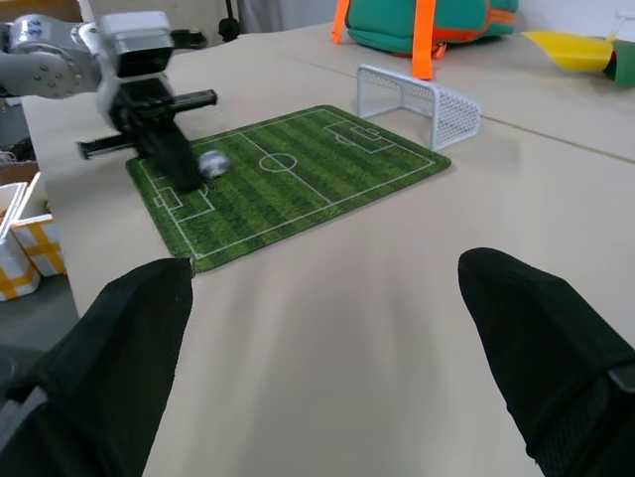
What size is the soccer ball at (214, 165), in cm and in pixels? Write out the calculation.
Actual span ≈ 2.4 cm
Endpoints: (207, 152), (219, 175)
Span in the image = √((219 − 207)² + (175 − 152)²) = 26 px
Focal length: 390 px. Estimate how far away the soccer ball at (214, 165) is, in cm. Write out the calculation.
Depth = focal length × actual span ÷ span in the image = 390 × 2.4 ÷ 26 = 36.0 cm
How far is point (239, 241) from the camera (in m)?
0.26
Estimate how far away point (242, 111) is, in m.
0.46
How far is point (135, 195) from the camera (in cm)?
32.6
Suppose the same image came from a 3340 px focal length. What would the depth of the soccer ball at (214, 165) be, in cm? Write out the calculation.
Depth = focal length × actual span ÷ span in the image = 3340 × 2.4 ÷ 26 = 308.3 cm
